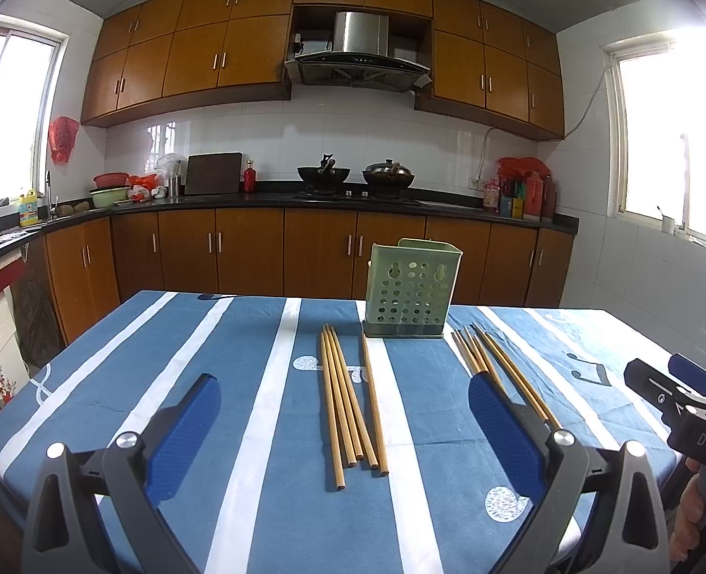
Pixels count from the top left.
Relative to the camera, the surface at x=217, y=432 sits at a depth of 9.3 inches.
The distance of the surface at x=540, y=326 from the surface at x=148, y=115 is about 102.9 inches.
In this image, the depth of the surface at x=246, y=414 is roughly 10.5 inches.
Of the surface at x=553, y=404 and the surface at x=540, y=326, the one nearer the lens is the surface at x=553, y=404.
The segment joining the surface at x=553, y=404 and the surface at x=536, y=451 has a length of 12.8 inches.
